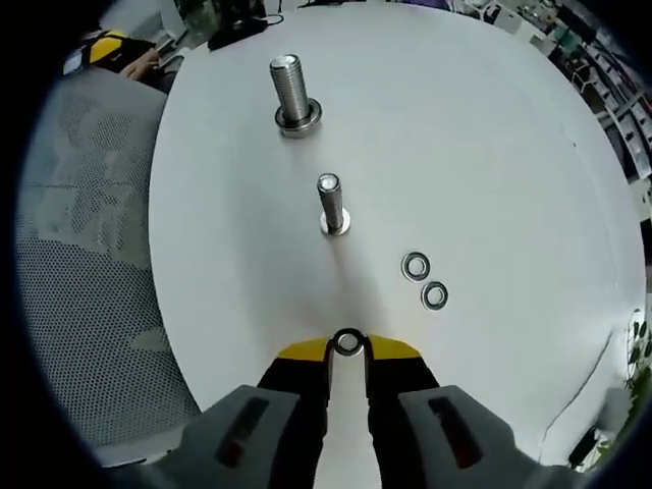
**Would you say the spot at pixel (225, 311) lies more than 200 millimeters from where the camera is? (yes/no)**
No.

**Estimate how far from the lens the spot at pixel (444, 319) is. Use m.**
Approx. 0.127 meters.

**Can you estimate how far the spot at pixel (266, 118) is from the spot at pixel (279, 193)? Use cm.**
Approx. 8.0 centimeters.

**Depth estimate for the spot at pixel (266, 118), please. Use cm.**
Approx. 16.1 centimeters.

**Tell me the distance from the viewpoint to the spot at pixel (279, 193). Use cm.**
Approx. 14.6 centimeters.

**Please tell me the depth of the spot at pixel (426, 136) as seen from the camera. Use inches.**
Approx. 6.0 inches.

